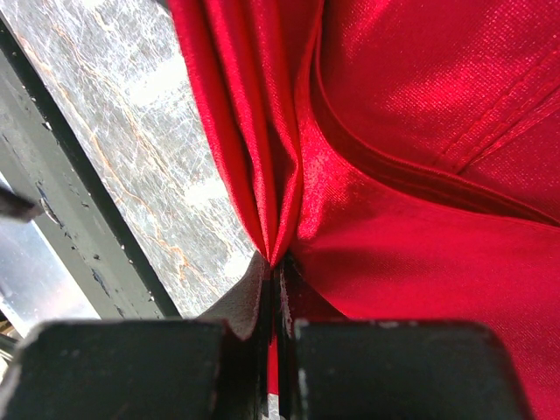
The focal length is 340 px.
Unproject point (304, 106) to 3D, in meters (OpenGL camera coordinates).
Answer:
(0.008, 0.032, -0.104)

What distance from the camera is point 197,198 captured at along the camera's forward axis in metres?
0.169

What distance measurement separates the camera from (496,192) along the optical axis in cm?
9.0

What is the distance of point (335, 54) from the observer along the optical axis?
96 mm

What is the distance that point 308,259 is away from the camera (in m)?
0.130

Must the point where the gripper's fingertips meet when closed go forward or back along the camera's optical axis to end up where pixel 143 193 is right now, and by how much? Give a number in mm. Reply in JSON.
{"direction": "forward", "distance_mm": 44}

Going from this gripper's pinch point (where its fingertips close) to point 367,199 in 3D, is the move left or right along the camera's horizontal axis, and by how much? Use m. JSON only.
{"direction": "right", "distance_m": 0.029}

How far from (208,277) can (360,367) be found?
0.573ft

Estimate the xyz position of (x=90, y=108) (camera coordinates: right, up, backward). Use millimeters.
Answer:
(-101, 55, -182)

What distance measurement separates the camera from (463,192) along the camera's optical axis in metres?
0.094

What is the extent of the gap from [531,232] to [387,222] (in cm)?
3.8

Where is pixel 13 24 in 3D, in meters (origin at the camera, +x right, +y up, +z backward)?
(-0.142, 0.100, -0.182)

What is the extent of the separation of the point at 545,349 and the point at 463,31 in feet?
0.326

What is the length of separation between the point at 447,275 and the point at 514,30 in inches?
2.78

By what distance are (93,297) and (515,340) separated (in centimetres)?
31.8

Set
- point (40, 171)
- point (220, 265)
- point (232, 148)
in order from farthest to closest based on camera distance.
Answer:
point (40, 171)
point (220, 265)
point (232, 148)

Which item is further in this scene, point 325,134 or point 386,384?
point 325,134

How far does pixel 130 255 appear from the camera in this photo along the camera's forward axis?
24.0cm

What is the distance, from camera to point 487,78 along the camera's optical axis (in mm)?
82

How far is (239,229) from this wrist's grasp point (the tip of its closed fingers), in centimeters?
2.5

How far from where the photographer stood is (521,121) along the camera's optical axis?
8.2 centimetres

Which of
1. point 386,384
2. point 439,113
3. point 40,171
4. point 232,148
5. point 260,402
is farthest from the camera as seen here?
point 40,171

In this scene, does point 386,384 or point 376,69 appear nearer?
point 386,384

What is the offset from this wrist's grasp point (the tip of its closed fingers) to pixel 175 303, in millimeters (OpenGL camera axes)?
(-69, -43, -87)

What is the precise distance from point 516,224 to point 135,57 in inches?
6.07

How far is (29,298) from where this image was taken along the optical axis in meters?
0.447
